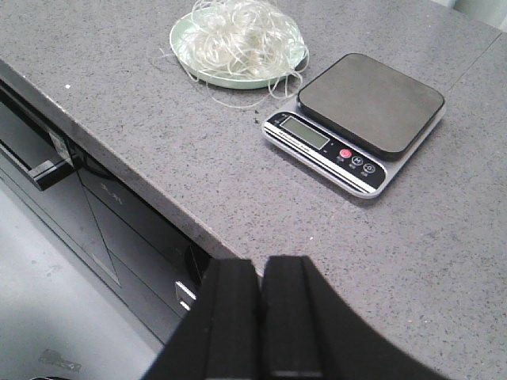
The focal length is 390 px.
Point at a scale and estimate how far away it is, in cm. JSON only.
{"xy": [356, 123], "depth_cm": 42.7}
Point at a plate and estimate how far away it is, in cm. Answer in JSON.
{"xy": [184, 25], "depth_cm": 55.6}
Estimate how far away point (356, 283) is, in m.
0.35
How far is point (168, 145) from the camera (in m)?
0.43
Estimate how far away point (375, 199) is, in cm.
40.8
